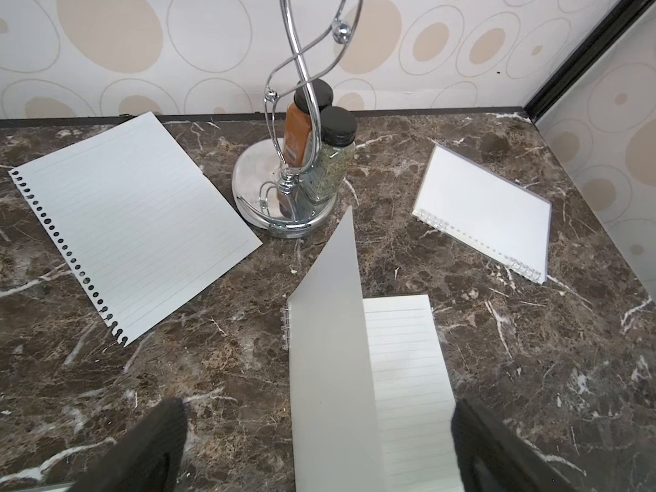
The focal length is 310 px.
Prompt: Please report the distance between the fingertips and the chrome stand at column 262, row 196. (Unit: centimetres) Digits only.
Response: 31.8

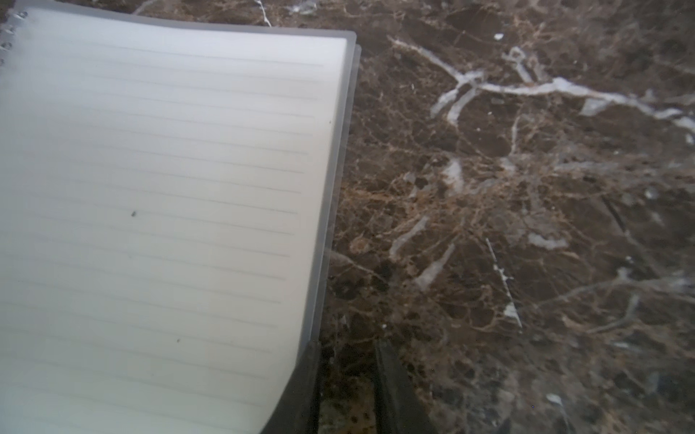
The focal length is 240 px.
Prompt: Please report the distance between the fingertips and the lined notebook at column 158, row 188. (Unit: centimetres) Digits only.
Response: 11.1

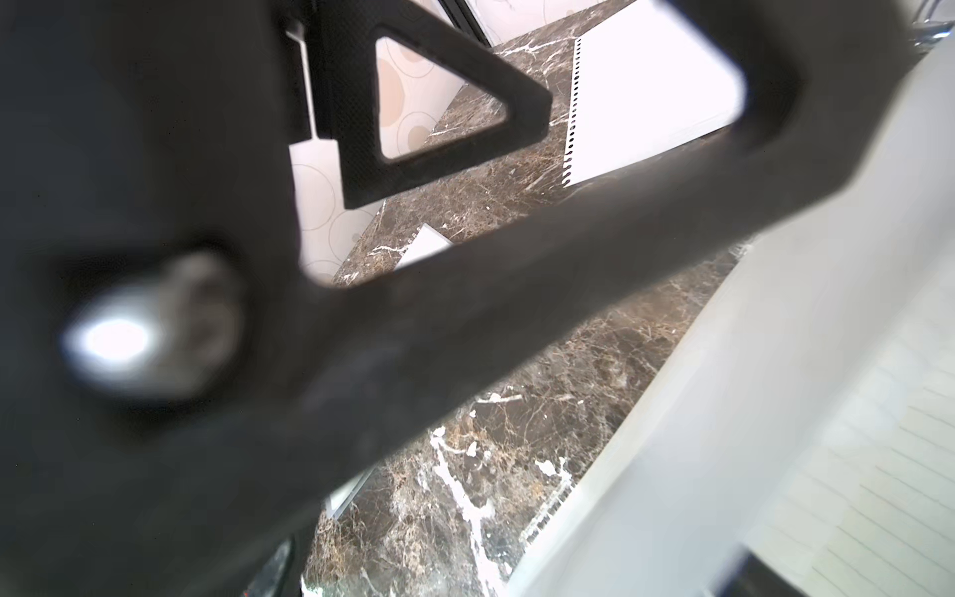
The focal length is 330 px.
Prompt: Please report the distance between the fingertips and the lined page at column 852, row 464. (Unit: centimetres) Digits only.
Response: 15.9

